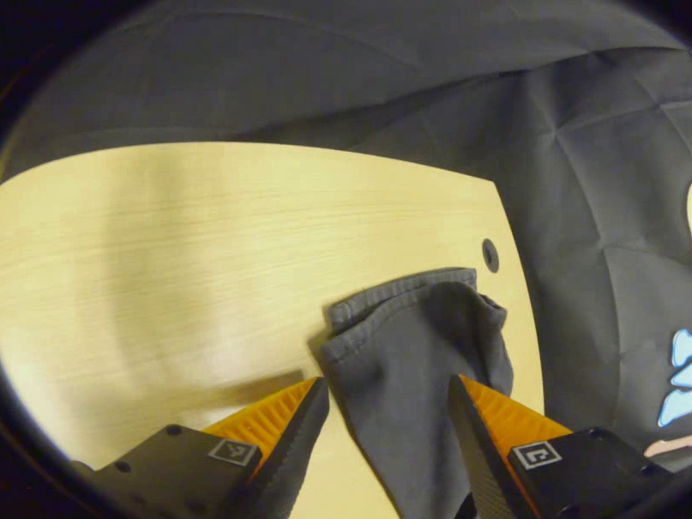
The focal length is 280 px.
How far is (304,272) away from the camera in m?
0.201

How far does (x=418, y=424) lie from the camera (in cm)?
20.6

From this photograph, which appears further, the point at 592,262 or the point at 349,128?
the point at 349,128

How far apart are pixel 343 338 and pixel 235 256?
98 mm

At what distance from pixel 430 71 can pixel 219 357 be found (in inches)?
36.59

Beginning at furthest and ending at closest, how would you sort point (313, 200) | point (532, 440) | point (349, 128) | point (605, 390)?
point (349, 128)
point (605, 390)
point (313, 200)
point (532, 440)

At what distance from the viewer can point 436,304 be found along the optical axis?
0.260 metres

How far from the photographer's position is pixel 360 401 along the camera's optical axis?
18.8 cm

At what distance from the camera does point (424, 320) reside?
0.249 m

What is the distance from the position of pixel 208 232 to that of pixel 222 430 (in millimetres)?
132

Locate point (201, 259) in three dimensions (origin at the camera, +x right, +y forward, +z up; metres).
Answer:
(-0.092, 0.157, 0.001)

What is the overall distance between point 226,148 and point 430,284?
23.6 cm

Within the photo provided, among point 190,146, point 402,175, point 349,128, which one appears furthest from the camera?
point 349,128

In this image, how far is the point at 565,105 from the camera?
51.1cm

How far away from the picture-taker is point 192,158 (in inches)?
6.53

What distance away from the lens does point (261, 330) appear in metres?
0.168

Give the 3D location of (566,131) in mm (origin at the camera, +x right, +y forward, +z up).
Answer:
(633, 535, 454)

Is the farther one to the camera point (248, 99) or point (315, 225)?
point (248, 99)

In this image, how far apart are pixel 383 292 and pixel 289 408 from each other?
0.147 meters

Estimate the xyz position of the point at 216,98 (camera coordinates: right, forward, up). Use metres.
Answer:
(-0.346, 0.522, 0.455)

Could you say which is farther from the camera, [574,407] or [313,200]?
[574,407]

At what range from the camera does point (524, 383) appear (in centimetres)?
41.1

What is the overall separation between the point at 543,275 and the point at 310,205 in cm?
74.0
